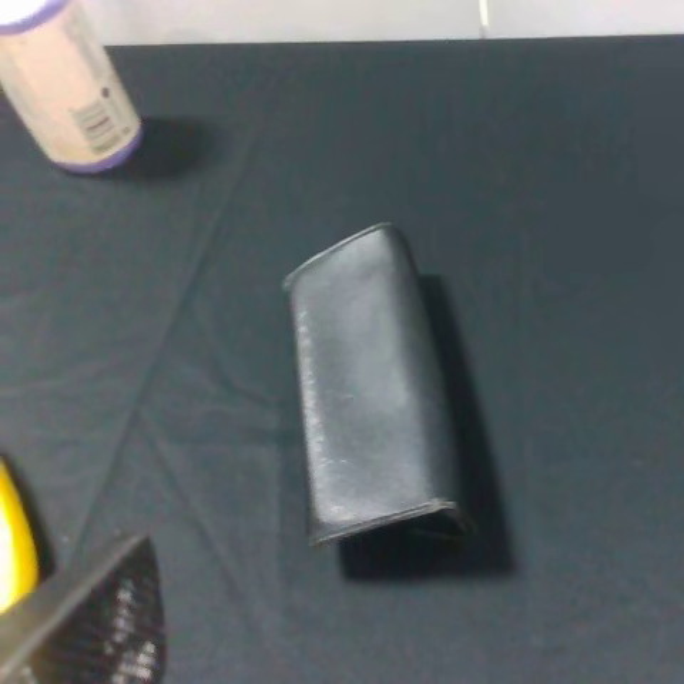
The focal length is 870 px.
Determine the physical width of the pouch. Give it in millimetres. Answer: 70
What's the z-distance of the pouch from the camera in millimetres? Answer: 400
